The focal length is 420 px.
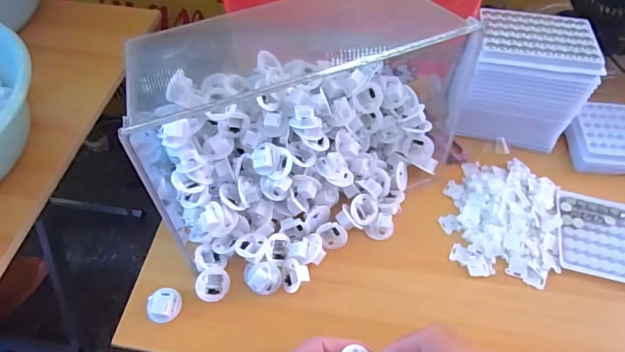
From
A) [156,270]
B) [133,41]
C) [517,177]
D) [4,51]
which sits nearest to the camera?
[133,41]

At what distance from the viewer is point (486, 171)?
19.69 inches

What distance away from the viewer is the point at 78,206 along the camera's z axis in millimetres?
971

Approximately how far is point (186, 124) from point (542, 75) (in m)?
0.372

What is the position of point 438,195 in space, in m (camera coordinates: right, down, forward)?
(0.144, 0.022, 0.486)

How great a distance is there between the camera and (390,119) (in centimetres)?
46.5

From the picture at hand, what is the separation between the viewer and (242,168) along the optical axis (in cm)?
43.3

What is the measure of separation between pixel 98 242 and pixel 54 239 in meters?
0.098

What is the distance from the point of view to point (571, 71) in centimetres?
44.3

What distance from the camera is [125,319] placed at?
406 millimetres

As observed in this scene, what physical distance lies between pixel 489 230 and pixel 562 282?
0.273ft

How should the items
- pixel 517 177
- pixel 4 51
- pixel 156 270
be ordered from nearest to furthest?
pixel 156 270, pixel 517 177, pixel 4 51

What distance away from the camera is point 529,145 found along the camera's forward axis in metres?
0.509

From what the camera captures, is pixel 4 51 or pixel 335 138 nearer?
pixel 335 138

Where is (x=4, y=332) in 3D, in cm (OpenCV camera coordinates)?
(-64.2, 32.6, 87.0)

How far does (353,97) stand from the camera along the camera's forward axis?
0.454 meters

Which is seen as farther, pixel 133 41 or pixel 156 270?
pixel 156 270

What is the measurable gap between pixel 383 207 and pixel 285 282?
0.132 m

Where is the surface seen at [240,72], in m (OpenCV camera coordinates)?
(-0.078, -0.111, 0.453)

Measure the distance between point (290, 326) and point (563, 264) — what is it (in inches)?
11.19

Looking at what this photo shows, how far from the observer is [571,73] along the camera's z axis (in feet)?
1.457

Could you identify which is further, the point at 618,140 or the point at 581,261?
the point at 618,140

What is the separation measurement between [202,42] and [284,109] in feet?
0.345
